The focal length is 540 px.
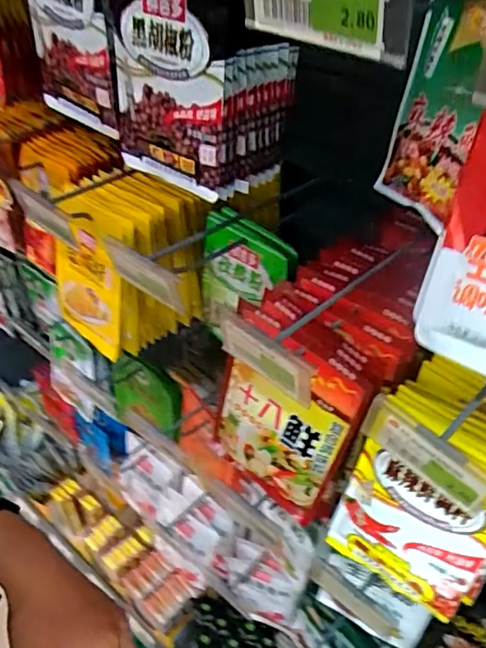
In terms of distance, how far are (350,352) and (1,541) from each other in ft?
1.082

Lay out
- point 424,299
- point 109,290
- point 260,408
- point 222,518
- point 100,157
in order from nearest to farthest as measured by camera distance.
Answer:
point 424,299
point 260,408
point 109,290
point 100,157
point 222,518

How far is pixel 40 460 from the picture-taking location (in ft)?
4.324

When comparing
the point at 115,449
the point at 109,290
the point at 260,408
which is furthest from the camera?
the point at 115,449

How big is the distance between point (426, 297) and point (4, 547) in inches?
15.19

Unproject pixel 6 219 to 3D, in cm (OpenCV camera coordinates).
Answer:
(-35.2, -15.3, 86.4)

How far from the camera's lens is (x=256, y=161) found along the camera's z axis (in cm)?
49.1

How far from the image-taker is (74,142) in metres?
0.812

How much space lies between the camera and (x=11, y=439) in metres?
1.291

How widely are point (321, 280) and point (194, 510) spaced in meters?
0.531

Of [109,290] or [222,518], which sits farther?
[222,518]

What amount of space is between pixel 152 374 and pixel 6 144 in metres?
0.369

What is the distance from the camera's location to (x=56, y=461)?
1.315 meters

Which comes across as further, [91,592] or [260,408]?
[260,408]

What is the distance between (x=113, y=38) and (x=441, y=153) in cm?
30.0

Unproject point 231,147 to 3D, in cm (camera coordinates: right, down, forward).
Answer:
(-0.8, -14.4, 46.7)

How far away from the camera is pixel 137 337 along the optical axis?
0.722 metres

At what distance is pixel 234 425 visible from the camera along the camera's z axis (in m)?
0.580

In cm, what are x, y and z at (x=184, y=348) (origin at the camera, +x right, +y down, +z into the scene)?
(-11.7, 5.2, 110.6)

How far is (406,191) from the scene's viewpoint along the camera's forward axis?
531 mm

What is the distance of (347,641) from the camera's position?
786mm

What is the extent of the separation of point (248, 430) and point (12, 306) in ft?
2.191

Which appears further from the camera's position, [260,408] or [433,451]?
[260,408]
